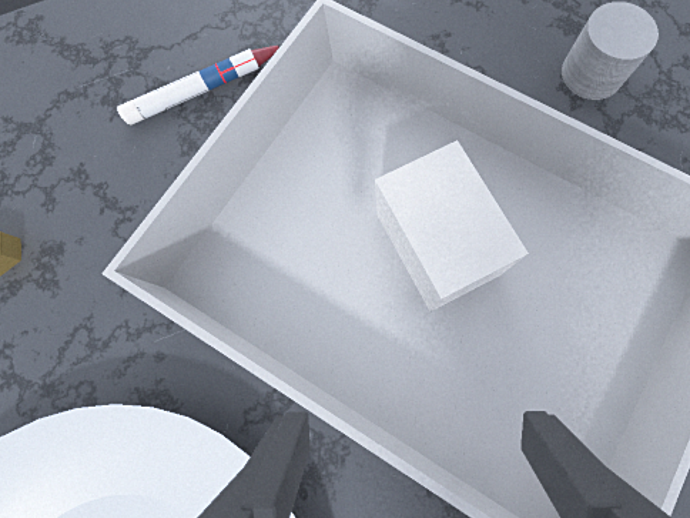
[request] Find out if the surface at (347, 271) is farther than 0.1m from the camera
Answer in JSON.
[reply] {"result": true}
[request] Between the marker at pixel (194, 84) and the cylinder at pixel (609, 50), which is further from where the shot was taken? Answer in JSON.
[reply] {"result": "marker"}
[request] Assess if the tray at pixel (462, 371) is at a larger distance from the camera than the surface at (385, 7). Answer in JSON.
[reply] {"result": false}
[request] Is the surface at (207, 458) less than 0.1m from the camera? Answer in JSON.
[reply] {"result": false}
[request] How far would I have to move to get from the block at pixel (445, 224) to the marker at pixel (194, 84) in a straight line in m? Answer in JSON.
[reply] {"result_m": 0.197}
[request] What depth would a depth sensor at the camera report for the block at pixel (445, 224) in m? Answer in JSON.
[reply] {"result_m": 0.176}
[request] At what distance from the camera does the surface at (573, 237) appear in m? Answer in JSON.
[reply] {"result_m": 0.211}
